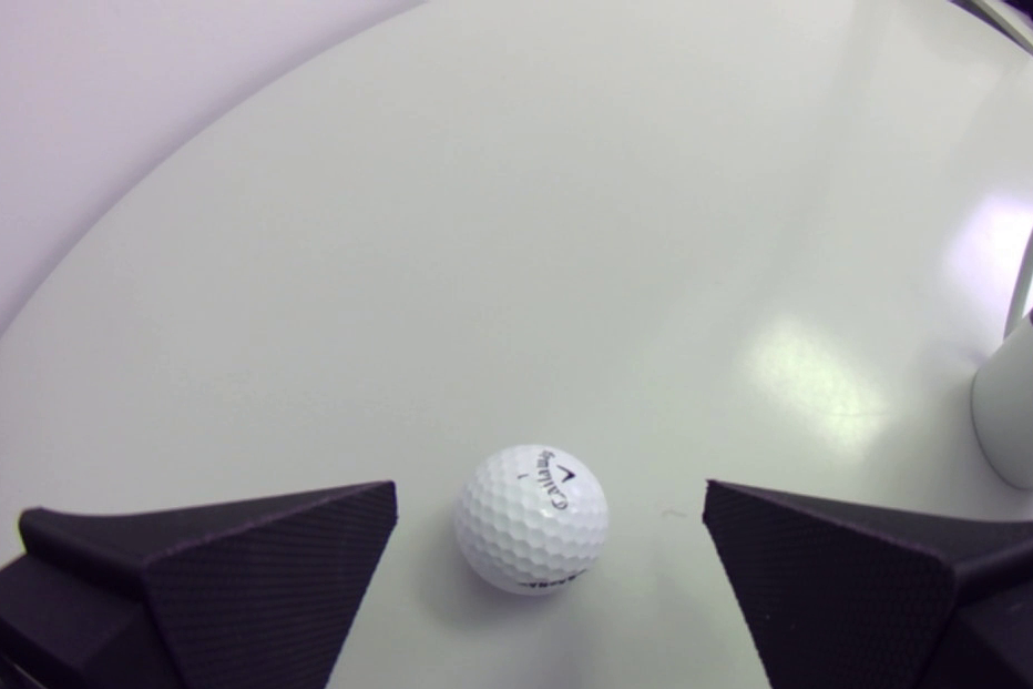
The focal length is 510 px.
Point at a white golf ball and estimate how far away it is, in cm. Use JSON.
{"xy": [530, 519], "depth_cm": 12.1}
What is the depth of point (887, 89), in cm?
27.5
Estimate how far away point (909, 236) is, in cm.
20.7
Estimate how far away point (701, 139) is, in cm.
24.1
